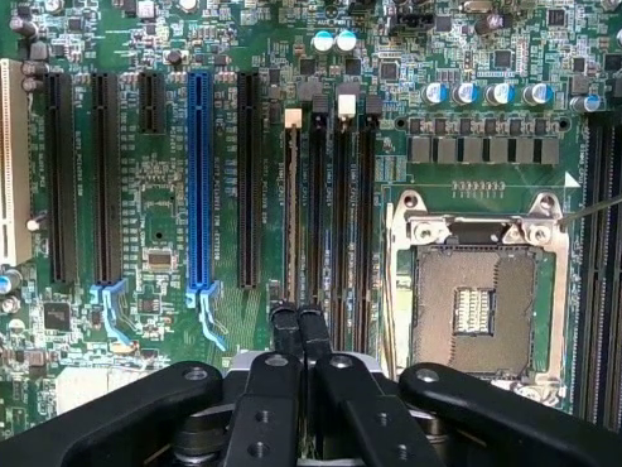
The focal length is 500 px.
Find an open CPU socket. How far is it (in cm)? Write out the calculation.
Position in the image: (478, 294)
Edges: (386, 290), (566, 297)
Size in pixels = sqrt((566 - 386)^2 + (297 - 290)^2) = 180 px
Actual size: about 7.6 cm
Distance = focal length * actual size / size in pixels = 500 * 7.6 / 180 = 21.1 cm
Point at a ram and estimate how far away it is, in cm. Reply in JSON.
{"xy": [293, 234], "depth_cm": 21.2}
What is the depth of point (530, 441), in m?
0.082
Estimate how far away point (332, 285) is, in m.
0.212
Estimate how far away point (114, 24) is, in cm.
21.1
